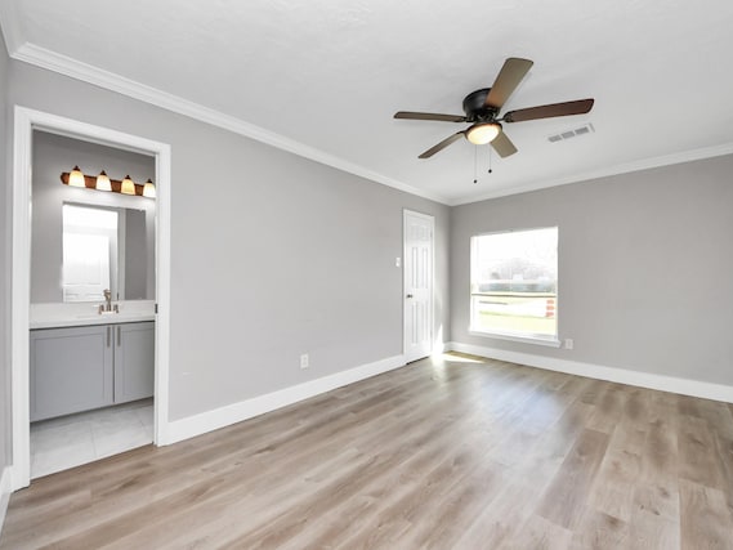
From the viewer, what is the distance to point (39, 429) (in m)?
2.75

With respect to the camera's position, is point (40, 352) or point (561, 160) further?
point (561, 160)

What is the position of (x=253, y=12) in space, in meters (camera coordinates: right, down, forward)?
(-0.59, -1.38, 1.70)

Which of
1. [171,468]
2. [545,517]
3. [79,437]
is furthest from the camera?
[79,437]

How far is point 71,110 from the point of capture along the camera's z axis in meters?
2.16

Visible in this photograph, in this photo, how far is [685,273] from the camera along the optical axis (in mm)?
3380

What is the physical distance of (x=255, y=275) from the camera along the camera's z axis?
9.83 feet

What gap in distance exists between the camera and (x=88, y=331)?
2.91 metres

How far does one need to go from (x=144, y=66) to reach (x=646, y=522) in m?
3.98

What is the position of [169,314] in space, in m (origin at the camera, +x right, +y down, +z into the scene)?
(-1.50, 0.31, 2.50)

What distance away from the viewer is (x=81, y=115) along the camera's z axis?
2194 mm

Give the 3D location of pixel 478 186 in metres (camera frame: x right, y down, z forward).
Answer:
(1.67, -1.31, 4.66)

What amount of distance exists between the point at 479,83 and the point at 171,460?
3406mm

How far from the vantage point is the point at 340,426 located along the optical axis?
2.74m

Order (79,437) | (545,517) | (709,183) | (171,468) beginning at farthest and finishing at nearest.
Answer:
1. (709,183)
2. (79,437)
3. (171,468)
4. (545,517)

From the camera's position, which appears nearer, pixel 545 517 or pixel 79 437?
pixel 545 517

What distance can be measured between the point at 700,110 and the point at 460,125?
1905mm

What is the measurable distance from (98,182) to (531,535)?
442cm

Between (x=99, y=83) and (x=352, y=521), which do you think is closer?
(x=352, y=521)

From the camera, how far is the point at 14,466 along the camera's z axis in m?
1.96

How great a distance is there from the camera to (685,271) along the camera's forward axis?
11.1 feet

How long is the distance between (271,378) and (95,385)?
4.93ft

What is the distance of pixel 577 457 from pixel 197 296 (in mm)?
3111
